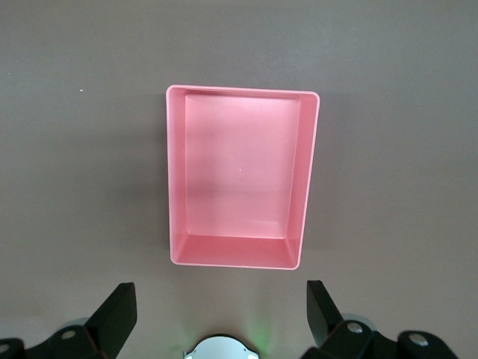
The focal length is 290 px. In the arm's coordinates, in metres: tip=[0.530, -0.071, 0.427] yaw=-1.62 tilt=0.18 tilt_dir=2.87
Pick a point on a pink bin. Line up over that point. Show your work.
Pink bin: pixel (241, 142)
Going straight down, the gripper lands at: (241, 149)
Gap right in the image ~ 0.000 m
Gap up in the image ~ 0.014 m
Image right, in the arm's axes = (cos(yaw), sin(yaw)) = (cos(-1.62), sin(-1.62)) = (-0.049, -0.999)
Image up, in the arm's axes = (-sin(yaw), cos(yaw)) = (0.999, -0.049)
Move = gap right * image right + gap up * image up = 0.000 * (-0.049, -0.999) + 0.014 * (0.999, -0.049) = (0.014, -0.001) m
Goal = tip + move = (0.530, -0.071) + (0.014, -0.001) = (0.544, -0.072) m
Length of the move = sqrt(0.014**2 + (-0.001)**2) = 0.014 m
Already lined up (within 0.02 m)? 0.014 < 0.02, so yes
